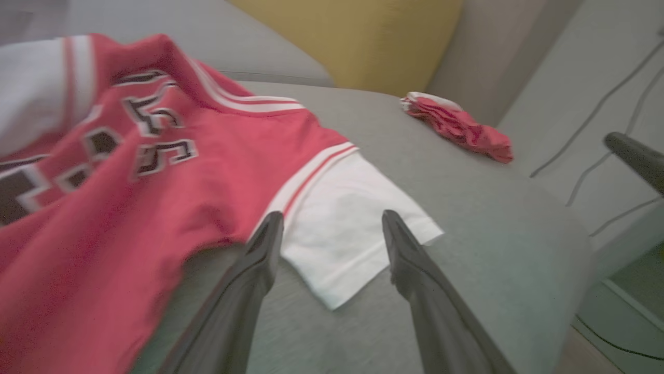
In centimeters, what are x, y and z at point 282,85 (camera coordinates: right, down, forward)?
(-7.4, -17.1, 38.1)

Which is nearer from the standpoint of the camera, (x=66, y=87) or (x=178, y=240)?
(x=178, y=240)

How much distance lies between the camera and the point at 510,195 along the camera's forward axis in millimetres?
347

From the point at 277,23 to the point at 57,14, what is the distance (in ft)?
2.030

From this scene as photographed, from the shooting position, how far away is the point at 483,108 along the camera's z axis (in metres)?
0.743

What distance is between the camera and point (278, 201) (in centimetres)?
16.6

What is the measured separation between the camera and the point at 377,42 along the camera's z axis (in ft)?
2.059

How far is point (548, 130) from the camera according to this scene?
782 mm

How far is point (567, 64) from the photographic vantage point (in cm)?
71.1

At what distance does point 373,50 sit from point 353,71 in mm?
72

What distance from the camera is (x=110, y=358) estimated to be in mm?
89

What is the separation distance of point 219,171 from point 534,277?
0.297 meters

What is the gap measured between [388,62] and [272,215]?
697 millimetres

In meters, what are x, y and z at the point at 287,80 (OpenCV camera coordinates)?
(-0.100, -0.270, 0.574)

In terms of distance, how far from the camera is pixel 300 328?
5.26 inches

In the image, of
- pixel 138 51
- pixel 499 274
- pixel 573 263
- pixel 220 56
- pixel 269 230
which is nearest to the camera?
pixel 269 230

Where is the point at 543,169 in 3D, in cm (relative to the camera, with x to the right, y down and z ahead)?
(69.6, -9.7, 81.3)

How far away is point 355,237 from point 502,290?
0.470ft

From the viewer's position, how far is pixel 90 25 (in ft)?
1.409

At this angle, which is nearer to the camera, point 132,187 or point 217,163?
point 132,187

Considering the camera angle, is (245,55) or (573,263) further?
(245,55)

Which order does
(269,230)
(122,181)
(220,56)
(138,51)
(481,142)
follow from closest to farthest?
(269,230)
(122,181)
(138,51)
(481,142)
(220,56)

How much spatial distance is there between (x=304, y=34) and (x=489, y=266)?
0.852 m
